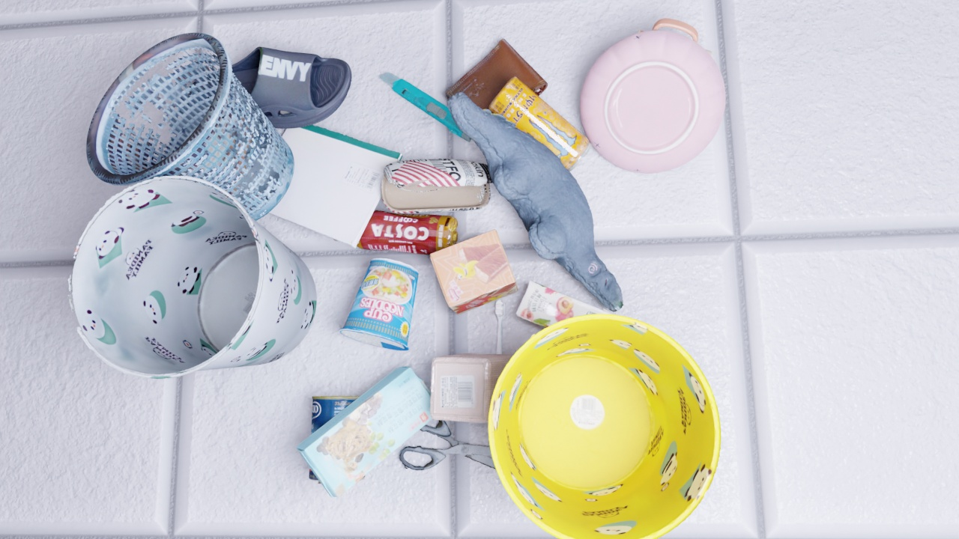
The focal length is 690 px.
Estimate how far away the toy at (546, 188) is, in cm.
91.7
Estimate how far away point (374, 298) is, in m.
0.894
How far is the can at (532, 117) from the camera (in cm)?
95.7
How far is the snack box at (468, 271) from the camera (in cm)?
93.2
